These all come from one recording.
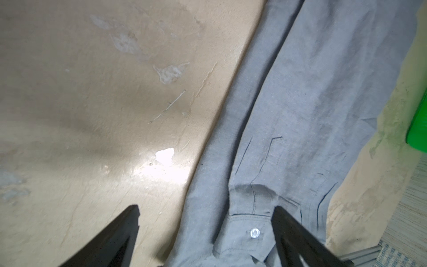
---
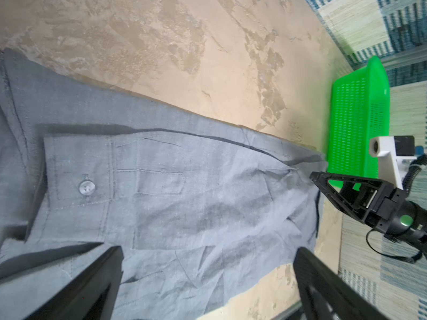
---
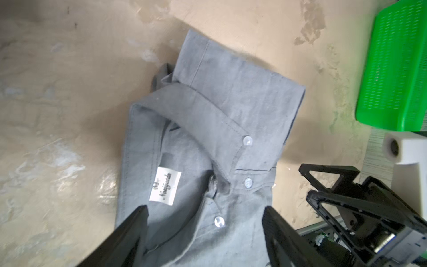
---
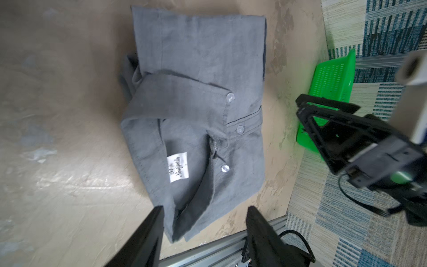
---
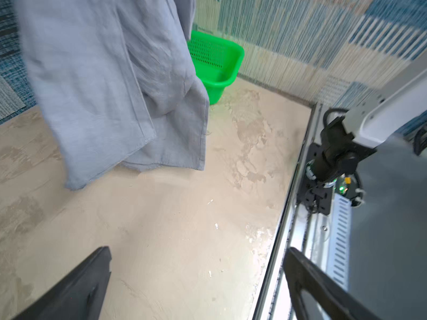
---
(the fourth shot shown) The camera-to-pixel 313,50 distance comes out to 52.5 cm.
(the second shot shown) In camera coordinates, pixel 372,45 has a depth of 60.1 cm.
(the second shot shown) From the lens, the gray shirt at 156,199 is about 22.1 cm away.
